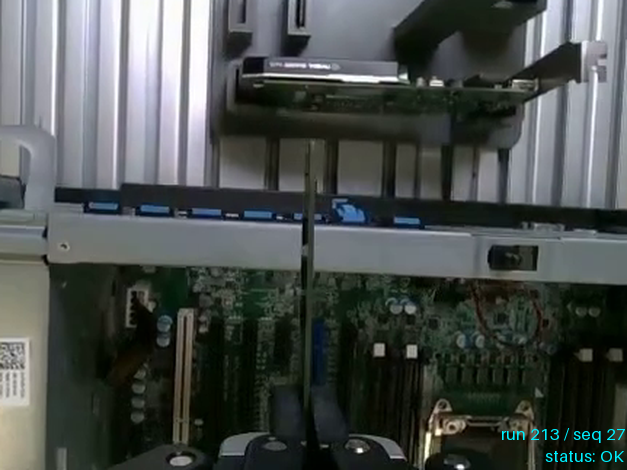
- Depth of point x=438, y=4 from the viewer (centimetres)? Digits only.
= 30.9
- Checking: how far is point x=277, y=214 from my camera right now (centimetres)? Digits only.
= 36.2
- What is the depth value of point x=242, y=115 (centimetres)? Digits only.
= 37.0
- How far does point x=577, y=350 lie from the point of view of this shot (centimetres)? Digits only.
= 39.8
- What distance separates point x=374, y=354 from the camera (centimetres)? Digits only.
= 35.9
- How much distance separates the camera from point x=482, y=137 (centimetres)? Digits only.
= 40.0
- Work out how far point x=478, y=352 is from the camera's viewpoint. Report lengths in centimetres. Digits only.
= 38.8
